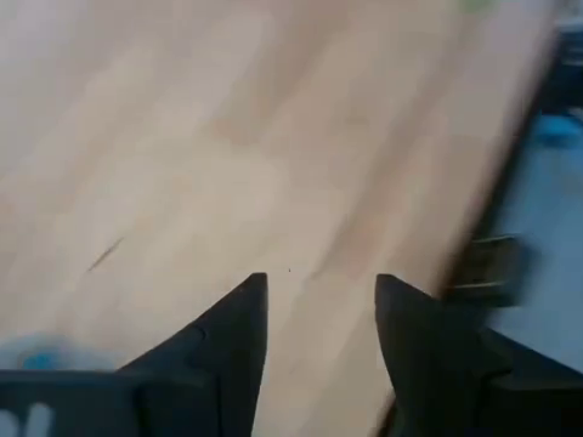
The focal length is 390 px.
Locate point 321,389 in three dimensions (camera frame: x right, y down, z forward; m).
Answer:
(0.021, 0.123, 0.282)

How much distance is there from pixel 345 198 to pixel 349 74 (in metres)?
0.120

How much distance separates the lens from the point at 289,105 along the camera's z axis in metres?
0.341

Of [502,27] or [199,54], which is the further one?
[502,27]

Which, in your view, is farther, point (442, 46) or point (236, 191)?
point (442, 46)

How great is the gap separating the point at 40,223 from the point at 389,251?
0.872ft

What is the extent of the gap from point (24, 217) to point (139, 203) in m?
0.081

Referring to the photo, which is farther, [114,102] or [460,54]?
[460,54]

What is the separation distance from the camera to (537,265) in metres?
0.276

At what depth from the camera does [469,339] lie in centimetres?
6.9

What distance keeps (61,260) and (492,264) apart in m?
0.315

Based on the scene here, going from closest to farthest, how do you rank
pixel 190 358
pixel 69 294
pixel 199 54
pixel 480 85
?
pixel 190 358, pixel 69 294, pixel 199 54, pixel 480 85

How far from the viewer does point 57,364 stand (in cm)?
25.2

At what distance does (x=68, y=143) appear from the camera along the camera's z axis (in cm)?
29.6

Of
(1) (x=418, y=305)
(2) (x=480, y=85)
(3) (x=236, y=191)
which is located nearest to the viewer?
(1) (x=418, y=305)

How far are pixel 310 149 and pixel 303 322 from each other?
0.141 metres

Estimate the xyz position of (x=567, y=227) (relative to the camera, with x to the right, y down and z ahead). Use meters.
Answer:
(0.247, 0.008, 0.360)

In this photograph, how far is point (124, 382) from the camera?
0.034 meters

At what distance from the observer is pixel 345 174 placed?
0.333 metres

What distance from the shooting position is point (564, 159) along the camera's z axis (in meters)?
0.381

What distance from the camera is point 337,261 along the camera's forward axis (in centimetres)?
31.0

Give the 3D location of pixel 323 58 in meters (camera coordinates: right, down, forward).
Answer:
(0.029, -0.146, 0.361)

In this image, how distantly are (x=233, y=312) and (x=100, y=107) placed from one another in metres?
0.291
